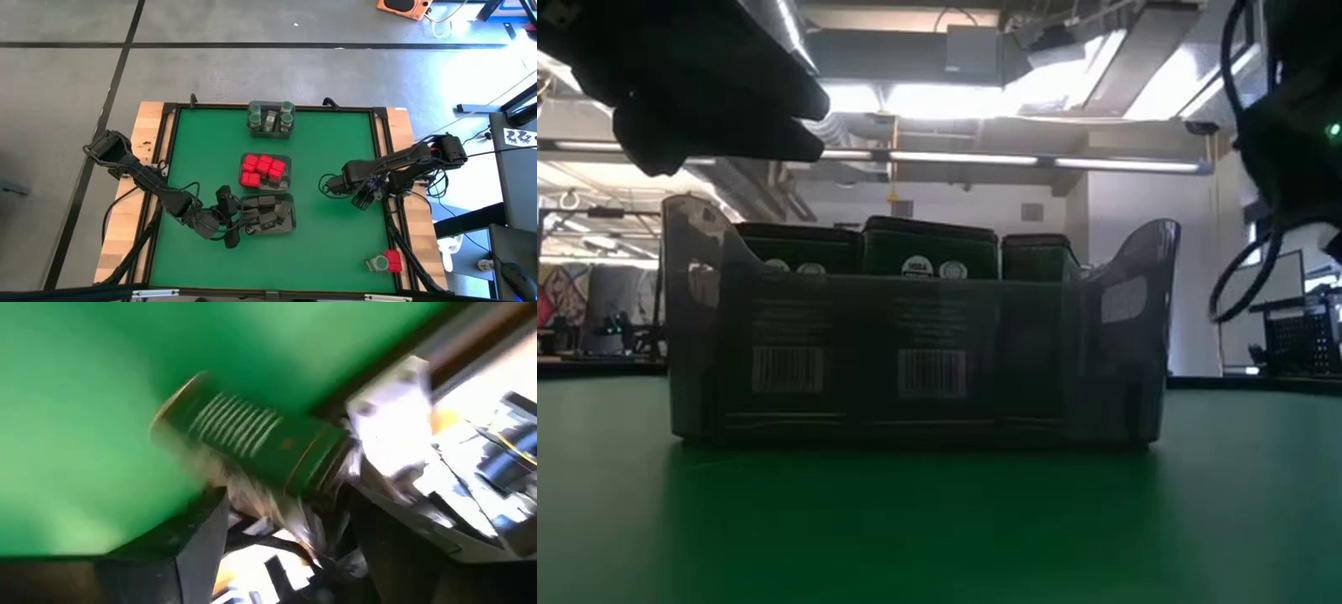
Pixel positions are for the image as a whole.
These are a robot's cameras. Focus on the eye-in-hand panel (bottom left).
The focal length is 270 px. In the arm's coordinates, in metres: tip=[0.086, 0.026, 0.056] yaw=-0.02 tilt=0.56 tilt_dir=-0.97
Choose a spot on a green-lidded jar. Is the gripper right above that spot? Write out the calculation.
Green-lidded jar: at (251, 439)
Spot straight below the gripper: (240, 392)
Error right in the picture ≈ -0.009 m (as if seen from straight overhead; perspective puts the point's pixel right of the landing spot)
Error up in the picture ≈ 0.014 m (as if seen from straight overhead; perspective puts the point's pixel below the landing spot)
Picture right, in the arm's axes = (cos(yaw), sin(yaw)) = (cos(-0.02), sin(-0.02)) = (1.000, -0.020)
Picture up, in the arm's axes = (-sin(yaw), cos(yaw)) = (0.020, 1.000)
Move = error right · picture right + error up · picture up = -0.009 · (1.000, -0.020) + 0.014 · (0.020, 1.000) = (-0.009, 0.014) m
Target = tip + move = (0.086, 0.026) + (-0.009, 0.014) = (0.077, 0.040) m
Length of the move = √((-0.009)² + 0.014²) = 0.017 m
Lined up (within 0.02 m)? 0.017 < 0.02, so yes
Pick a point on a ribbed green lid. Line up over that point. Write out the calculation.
Ribbed green lid: at (227, 428)
Spot straight below the gripper: (240, 392)
Error right in the picture ≈ -0.017 m
Error up in the picture ≈ 0.013 m (as if seen from straight overhead; perspective puts the point's pixel below the landing spot)
Picture right, in the arm's axes = (cos(yaw), sin(yaw)) = (cos(-0.02), sin(-0.02)) = (1.000, -0.020)
Picture up, in the arm's axes = (-sin(yaw), cos(yaw)) = (0.020, 1.000)
Move = error right · picture right + error up · picture up = -0.017 · (1.000, -0.020) + 0.013 · (0.020, 1.000) = (-0.017, 0.013) m
Target = tip + move = (0.086, 0.026) + (-0.017, 0.013) = (0.069, 0.039) m
Length of the move = √((-0.017)² + 0.013²) = 0.021 m
Already lined up (within 0.02 m)? 0.021 ≥ 0.02, so no
